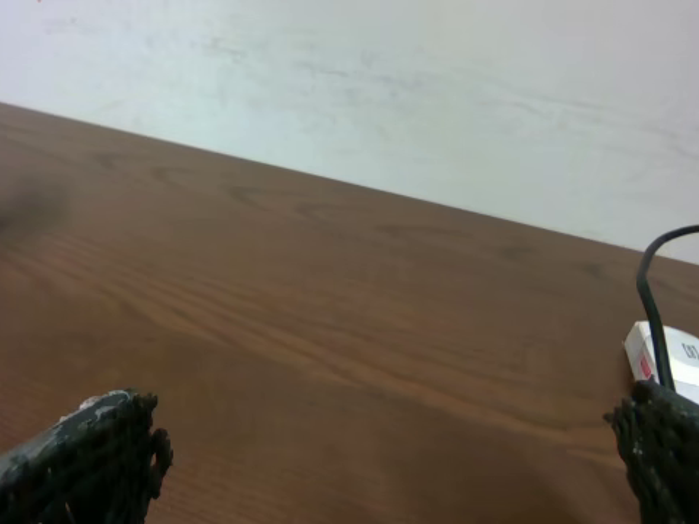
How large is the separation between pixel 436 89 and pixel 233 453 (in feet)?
1.529

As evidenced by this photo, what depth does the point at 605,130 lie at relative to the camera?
0.530 meters

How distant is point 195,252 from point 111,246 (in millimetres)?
80

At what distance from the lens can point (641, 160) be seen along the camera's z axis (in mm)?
533

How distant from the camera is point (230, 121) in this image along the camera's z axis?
679 mm

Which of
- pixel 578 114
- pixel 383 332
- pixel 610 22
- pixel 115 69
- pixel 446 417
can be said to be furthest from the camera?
pixel 115 69

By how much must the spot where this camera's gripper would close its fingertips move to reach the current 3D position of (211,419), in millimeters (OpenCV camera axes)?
(-92, 66, 209)

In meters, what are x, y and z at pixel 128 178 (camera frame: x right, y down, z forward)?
(-0.277, -0.106, 0.608)

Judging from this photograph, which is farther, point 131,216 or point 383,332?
point 131,216

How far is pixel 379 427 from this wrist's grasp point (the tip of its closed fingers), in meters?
0.226

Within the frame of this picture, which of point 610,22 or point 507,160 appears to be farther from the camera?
point 507,160

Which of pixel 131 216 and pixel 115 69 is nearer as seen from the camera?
pixel 131 216

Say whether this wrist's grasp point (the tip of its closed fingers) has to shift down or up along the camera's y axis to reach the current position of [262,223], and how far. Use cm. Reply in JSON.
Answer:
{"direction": "up", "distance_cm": 7.8}

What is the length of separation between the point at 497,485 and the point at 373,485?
74 mm

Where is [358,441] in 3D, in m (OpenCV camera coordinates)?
(0.006, 0.113, 0.298)

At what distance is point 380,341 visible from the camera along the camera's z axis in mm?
380

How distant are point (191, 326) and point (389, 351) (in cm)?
15.7

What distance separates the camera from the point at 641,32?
0.475 meters

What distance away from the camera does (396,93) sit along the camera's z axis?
0.587m

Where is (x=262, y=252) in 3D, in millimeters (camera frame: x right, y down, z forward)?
(-87, -10, 483)

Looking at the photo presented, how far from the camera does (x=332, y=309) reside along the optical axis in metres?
0.411

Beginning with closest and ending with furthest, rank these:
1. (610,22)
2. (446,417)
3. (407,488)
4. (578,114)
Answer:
(407,488), (446,417), (610,22), (578,114)

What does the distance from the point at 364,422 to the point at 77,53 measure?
0.700 m

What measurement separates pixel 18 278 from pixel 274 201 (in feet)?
0.890

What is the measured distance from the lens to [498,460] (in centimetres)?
29.1

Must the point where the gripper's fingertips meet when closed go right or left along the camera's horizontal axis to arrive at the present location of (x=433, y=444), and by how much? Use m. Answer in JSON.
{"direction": "right", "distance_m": 0.049}

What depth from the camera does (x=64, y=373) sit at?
1.080 ft
